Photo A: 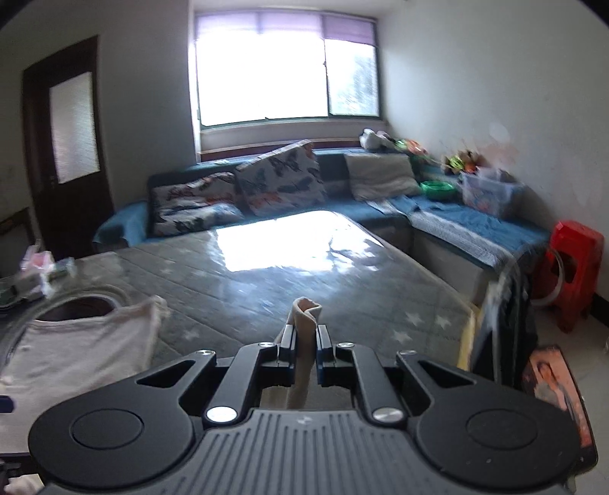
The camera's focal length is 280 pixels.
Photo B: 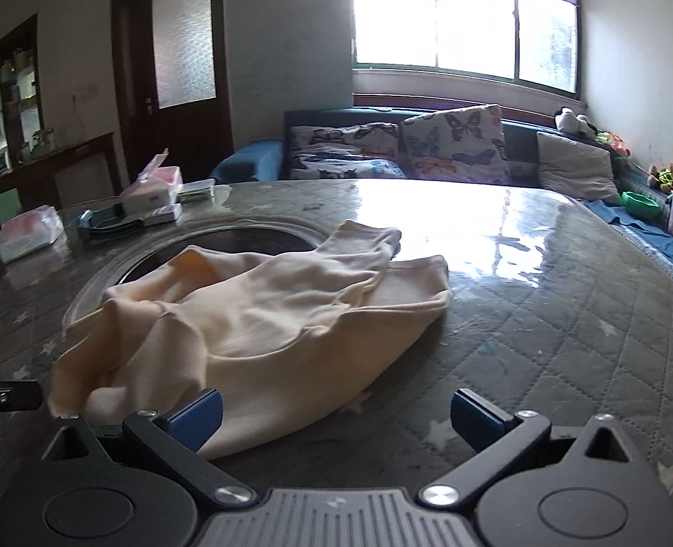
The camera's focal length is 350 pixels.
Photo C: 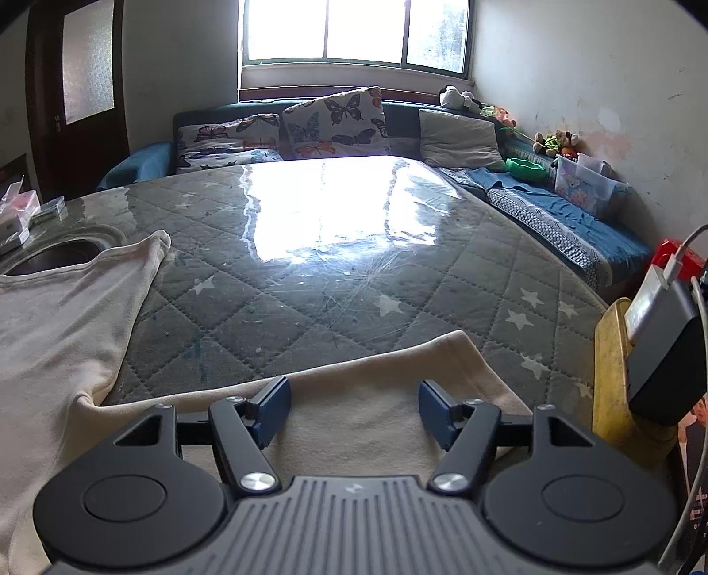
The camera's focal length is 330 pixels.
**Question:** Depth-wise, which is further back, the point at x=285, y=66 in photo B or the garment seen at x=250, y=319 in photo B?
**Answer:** the point at x=285, y=66 in photo B

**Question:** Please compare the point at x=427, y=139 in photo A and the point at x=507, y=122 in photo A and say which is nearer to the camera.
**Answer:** the point at x=507, y=122 in photo A

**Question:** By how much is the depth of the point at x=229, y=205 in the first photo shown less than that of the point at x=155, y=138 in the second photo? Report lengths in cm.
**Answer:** 43 cm

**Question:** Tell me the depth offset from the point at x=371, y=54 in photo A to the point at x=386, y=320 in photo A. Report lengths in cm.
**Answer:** around -225 cm

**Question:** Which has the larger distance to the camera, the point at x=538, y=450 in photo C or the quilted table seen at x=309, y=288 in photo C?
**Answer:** the quilted table seen at x=309, y=288 in photo C

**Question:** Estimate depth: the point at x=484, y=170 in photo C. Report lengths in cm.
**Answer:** around 175 cm

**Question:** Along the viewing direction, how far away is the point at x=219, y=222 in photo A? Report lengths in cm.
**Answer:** around 172 cm

